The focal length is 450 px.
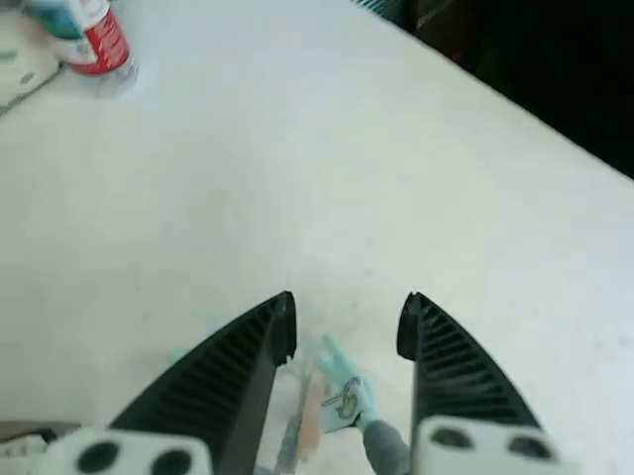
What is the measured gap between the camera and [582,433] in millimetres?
348

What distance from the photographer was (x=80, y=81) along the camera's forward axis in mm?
422

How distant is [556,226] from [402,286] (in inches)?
6.15

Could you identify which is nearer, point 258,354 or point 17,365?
point 258,354

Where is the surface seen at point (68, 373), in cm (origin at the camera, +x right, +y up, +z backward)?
(-19.8, -10.4, -34.2)

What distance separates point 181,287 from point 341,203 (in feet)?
0.511

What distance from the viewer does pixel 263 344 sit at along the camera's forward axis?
0.110 metres

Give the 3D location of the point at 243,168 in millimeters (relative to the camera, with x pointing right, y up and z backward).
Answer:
(-78, 64, -414)

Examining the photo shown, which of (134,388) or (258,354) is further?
(134,388)

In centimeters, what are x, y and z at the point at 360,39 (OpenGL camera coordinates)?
(3.4, 21.1, -47.5)

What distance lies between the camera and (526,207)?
415 mm

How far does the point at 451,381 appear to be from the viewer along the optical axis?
98 millimetres

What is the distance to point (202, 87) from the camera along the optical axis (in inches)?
17.54

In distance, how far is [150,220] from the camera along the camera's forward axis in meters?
0.392

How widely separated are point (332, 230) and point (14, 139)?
309 millimetres

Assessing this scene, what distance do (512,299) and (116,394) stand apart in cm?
32.7

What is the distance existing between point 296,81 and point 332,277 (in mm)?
209

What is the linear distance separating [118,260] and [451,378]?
345 mm

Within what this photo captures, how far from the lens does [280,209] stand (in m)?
0.401

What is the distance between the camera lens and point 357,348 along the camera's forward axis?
360mm
